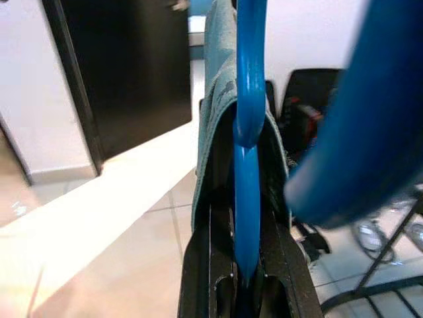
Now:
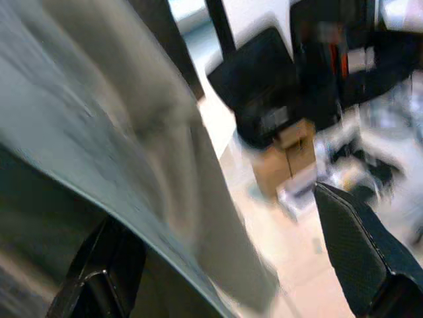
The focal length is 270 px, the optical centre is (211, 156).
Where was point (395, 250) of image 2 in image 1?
on the gripper
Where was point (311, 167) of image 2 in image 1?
hidden
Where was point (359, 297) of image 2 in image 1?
on the gripper
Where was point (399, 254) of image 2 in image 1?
on the gripper
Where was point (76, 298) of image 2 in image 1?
on the gripper
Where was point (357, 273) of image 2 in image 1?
on the gripper
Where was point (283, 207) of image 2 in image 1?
hidden
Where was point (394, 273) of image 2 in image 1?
on the gripper
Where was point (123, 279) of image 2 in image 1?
on the gripper
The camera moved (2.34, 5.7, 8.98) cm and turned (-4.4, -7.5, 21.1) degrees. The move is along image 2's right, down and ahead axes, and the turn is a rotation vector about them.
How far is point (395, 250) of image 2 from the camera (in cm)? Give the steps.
In image 1: it moves with the camera, so can't triangulate
Estimated depth ≈ 7.0 cm
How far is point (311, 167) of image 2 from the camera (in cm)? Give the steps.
In image 1: hidden, so can't triangulate
Estimated depth ≈ 98.6 cm
